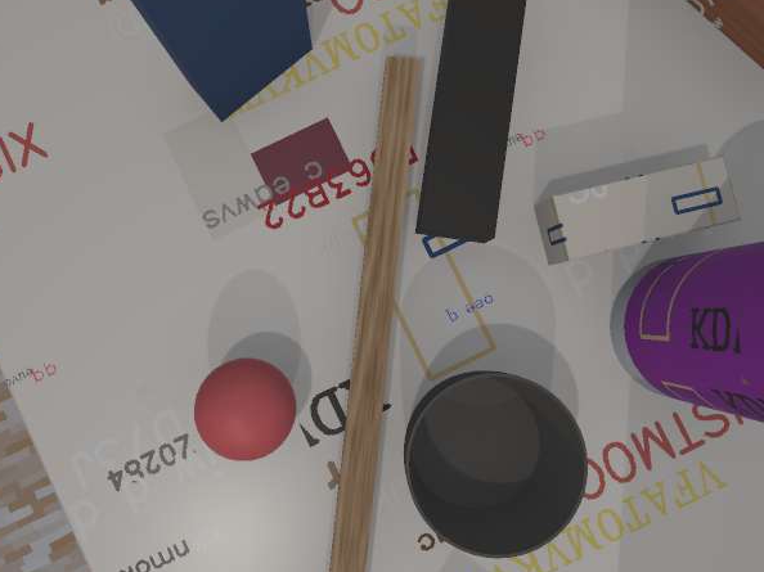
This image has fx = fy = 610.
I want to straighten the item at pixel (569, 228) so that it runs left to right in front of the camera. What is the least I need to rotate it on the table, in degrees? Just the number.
13
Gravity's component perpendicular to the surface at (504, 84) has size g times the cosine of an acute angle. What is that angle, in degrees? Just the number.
0
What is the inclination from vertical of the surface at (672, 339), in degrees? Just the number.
0
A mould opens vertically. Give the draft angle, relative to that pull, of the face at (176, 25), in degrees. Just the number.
0
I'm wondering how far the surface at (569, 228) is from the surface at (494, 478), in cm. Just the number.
11.7
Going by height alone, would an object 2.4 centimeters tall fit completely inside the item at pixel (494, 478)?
Yes.
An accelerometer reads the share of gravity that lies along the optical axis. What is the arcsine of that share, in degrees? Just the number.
86
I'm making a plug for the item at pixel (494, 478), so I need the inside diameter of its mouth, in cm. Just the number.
6.8
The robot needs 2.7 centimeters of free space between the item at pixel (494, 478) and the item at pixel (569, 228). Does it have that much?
Yes.
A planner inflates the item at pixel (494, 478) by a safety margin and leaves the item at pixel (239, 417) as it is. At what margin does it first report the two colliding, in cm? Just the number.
4.7
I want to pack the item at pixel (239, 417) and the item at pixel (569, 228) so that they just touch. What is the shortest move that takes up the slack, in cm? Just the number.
12.9
